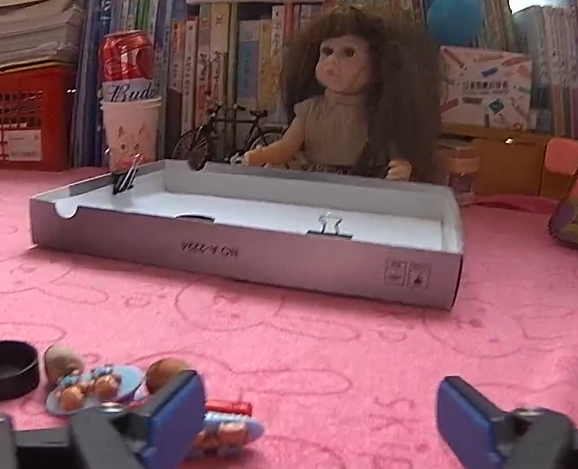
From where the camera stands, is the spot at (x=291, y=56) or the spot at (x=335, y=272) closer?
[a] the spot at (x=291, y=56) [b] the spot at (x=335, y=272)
[b] the spot at (x=335, y=272)
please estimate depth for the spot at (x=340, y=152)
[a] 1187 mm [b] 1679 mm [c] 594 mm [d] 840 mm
[c] 594 mm
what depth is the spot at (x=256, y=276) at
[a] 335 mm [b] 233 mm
[a] 335 mm
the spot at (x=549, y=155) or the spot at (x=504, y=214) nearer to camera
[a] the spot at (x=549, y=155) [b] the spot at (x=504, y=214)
[a] the spot at (x=549, y=155)
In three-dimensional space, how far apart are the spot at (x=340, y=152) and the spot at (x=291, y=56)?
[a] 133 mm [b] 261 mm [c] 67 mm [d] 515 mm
[a] 133 mm
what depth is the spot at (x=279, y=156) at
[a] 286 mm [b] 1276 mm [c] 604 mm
[c] 604 mm
